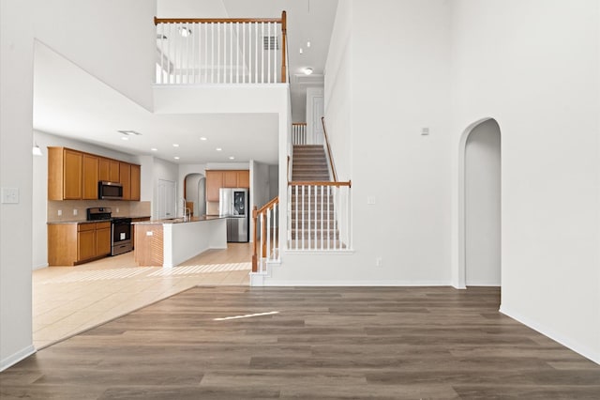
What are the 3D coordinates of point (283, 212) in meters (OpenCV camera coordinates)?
(-0.23, 0.18, 4.68)

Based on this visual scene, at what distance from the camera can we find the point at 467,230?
15.0 feet

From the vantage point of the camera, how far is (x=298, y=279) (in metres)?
4.66

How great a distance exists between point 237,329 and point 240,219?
741cm

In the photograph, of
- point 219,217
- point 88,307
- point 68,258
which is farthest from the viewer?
point 219,217

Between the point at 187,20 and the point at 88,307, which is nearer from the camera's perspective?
the point at 88,307

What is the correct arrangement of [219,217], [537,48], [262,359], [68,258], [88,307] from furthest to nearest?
[219,217]
[68,258]
[88,307]
[537,48]
[262,359]

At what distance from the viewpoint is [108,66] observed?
3840mm

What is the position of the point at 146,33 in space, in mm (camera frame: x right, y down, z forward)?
(-2221, -2412, 4773)

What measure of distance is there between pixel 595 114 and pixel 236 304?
368 centimetres

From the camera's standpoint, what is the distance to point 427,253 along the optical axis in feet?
15.3

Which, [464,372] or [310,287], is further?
[310,287]

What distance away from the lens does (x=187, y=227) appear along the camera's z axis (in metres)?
7.09

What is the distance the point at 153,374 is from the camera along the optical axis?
2221 millimetres

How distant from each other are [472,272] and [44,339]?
194 inches

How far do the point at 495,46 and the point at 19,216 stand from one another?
4826 mm

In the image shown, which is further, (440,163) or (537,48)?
(440,163)

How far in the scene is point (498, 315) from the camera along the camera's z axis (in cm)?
341

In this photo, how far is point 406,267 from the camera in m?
4.68

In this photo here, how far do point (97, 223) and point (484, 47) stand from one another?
751 centimetres

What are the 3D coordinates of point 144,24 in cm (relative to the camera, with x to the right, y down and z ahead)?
(-222, -250, 472)

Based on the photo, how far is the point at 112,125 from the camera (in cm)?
563

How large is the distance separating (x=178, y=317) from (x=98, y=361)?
0.96 m
